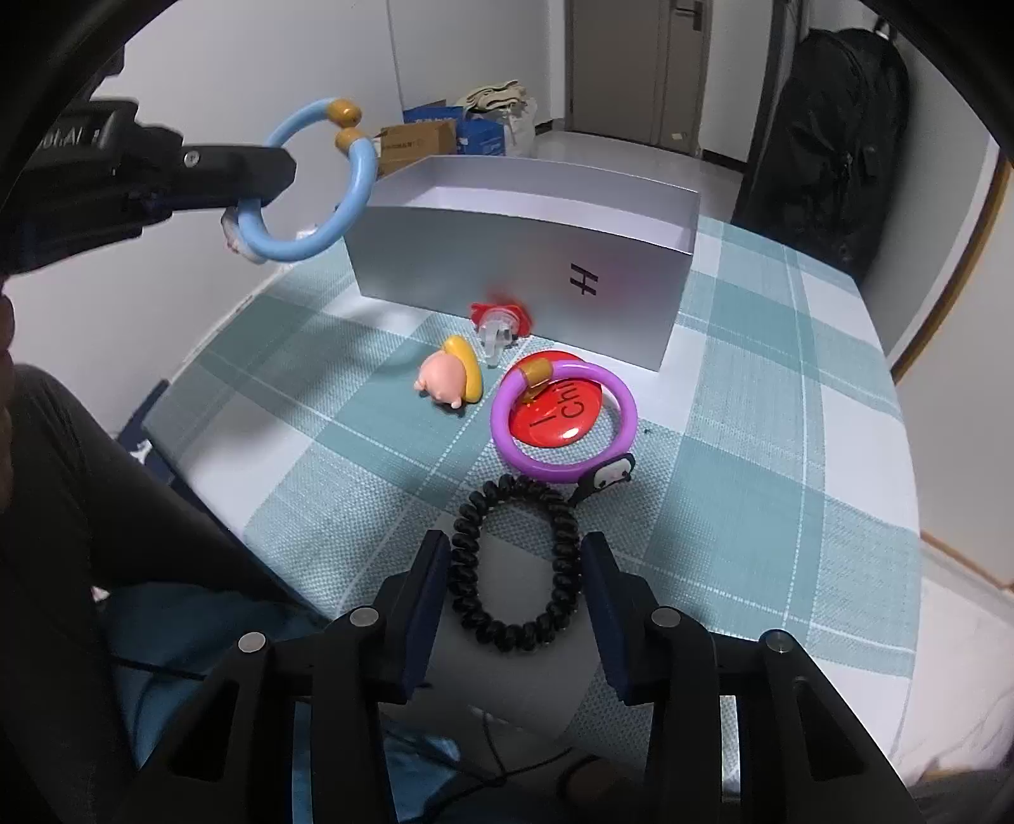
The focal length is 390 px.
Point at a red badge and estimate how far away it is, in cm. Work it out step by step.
Position in the image: (561, 416)
Opposite edges: (555, 381), (555, 447)
Size in the image = 447 − 381 = 66 px
Actual size ≈ 2.7 cm
Depth = focal length × actual size / size in the image = 390 × 2.7 / 66 = 16.0 cm
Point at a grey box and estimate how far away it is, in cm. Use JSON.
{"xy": [593, 250], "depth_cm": 13.8}
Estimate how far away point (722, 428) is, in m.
0.154
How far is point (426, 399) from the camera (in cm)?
16.8
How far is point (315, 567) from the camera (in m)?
0.124
